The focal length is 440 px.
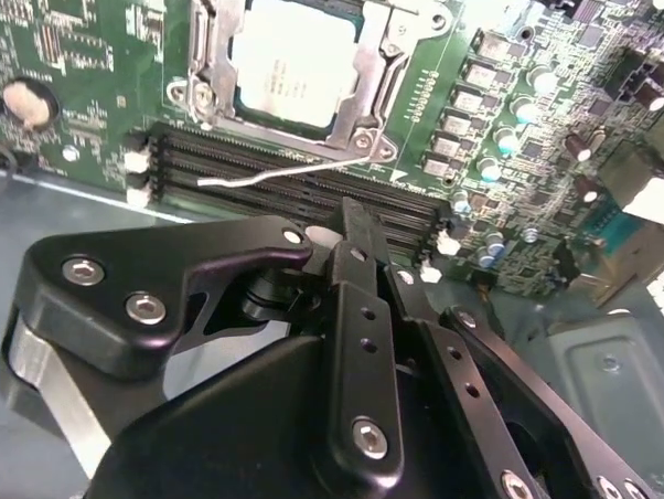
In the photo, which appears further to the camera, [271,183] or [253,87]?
[271,183]

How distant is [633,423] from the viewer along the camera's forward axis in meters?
0.156

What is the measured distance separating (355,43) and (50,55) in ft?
0.429

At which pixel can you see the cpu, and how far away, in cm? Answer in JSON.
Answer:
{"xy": [293, 56], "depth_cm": 16.5}

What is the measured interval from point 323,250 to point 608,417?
12.7cm

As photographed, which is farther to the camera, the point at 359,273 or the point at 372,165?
the point at 372,165

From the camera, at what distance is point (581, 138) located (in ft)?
0.594

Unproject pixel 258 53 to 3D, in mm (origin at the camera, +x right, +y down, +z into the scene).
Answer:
(-28, -75, 165)

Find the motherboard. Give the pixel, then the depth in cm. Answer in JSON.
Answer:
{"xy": [73, 84], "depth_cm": 18.9}

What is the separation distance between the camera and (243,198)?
219 millimetres

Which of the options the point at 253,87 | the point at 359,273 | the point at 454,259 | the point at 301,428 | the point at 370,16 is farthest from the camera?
the point at 454,259

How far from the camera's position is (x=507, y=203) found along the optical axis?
209 millimetres

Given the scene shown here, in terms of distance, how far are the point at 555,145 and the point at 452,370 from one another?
0.140 m

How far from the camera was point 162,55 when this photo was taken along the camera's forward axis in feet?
0.581

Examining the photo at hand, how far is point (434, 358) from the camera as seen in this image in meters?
0.091

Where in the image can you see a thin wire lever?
[271, 176]

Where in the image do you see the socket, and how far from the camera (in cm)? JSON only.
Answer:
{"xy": [375, 89], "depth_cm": 17.3}

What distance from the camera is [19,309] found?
0.068m

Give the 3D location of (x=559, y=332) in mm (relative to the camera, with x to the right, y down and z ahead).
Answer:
(101, 37, 195)

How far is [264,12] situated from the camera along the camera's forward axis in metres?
0.156

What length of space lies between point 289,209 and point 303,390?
0.153 metres
